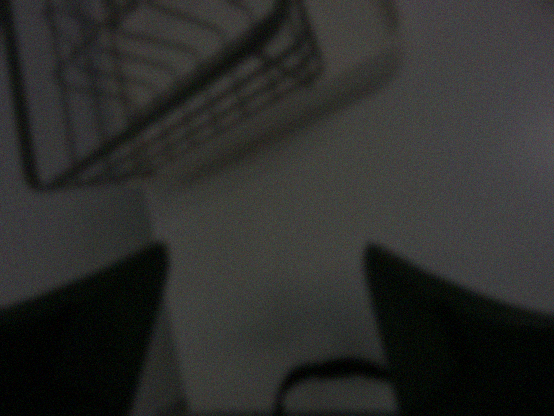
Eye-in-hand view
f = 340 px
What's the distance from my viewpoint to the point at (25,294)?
Around 35.8 centimetres
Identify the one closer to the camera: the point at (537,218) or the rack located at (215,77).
The rack located at (215,77)
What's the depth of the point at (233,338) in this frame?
Around 33.1 centimetres
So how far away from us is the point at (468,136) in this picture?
Around 22.2 centimetres
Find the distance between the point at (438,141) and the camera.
Around 23.2 centimetres
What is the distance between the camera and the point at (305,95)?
Around 25.3 centimetres
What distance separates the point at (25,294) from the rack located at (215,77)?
Around 34.6 centimetres
